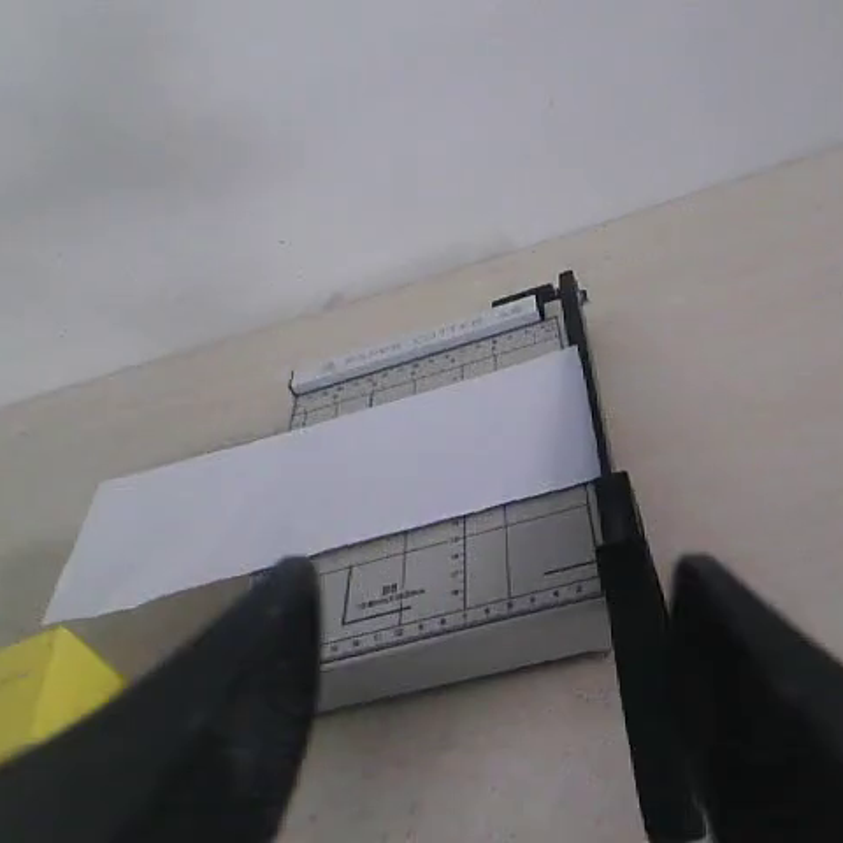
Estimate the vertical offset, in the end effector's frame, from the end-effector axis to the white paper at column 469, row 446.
11.3 centimeters down
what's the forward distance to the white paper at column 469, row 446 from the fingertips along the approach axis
30.2 centimeters
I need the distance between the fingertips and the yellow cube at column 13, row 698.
34.7 centimeters
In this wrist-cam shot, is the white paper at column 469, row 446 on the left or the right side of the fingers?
left
